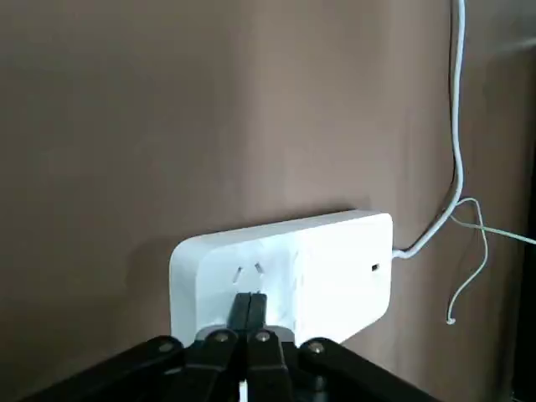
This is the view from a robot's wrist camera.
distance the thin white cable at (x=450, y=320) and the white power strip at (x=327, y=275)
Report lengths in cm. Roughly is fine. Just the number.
39
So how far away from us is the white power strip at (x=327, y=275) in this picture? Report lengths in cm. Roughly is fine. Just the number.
21
